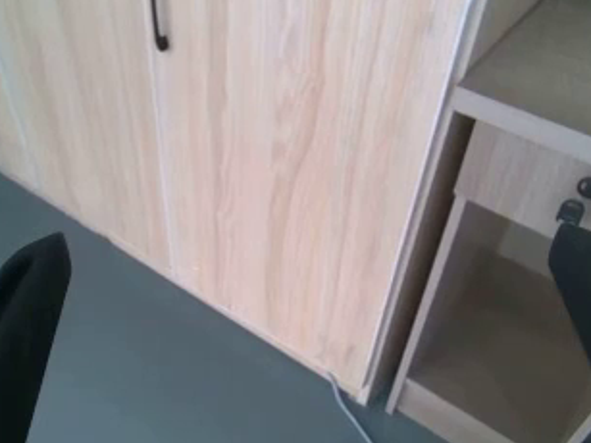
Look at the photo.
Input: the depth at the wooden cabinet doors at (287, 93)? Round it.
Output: I'd say 30 inches.
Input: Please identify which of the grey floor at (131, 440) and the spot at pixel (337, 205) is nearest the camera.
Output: That would be the spot at pixel (337, 205).
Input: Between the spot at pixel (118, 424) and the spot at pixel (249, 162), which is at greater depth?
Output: I'd go with the spot at pixel (118, 424).
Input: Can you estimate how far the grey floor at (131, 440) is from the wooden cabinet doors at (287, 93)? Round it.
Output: Approximately 25 inches.
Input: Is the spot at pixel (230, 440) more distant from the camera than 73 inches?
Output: no
